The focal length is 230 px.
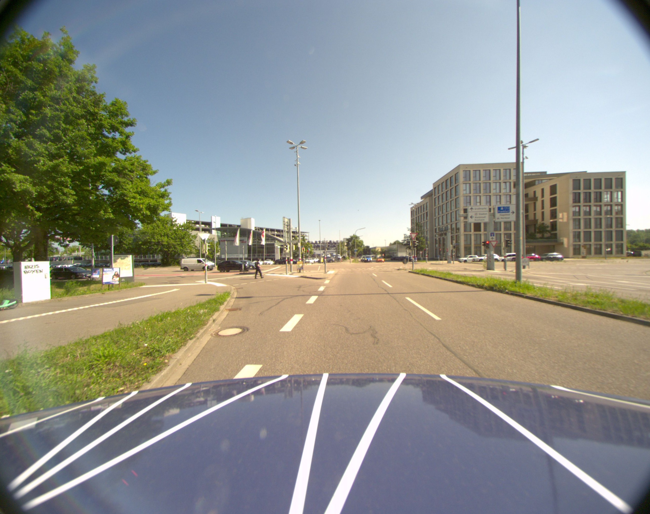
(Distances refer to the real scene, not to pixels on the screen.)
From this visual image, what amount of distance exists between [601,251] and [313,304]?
92630mm

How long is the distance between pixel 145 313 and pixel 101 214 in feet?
39.6

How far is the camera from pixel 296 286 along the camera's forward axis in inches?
527

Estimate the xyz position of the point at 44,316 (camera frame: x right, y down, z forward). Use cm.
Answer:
(-838, 170, 680)

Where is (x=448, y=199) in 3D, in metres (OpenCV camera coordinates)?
(37.92, -18.54, 71.12)

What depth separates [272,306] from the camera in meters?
8.22

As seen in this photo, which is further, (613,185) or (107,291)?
(613,185)

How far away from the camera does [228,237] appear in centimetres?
7260

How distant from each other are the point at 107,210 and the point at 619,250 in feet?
344

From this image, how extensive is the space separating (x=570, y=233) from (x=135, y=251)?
362ft

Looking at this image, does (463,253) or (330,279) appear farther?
(463,253)

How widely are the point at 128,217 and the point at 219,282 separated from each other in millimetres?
7632

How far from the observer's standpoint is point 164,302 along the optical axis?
9.18 meters

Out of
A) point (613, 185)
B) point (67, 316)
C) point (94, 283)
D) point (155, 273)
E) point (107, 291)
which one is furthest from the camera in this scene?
point (613, 185)

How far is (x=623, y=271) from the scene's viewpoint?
22.5 meters

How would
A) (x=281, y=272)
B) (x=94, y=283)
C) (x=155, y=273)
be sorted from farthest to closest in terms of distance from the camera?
(x=155, y=273) > (x=281, y=272) > (x=94, y=283)

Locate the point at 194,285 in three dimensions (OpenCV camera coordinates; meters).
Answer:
(-9.82, 1.91, 17.00)

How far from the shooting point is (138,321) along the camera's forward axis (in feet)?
20.1

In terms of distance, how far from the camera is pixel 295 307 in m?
7.93

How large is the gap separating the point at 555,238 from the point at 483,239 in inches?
858

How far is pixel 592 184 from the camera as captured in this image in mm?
61854

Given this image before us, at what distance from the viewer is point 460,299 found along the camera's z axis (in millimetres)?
8438

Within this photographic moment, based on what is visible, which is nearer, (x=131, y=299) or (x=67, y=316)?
(x=67, y=316)
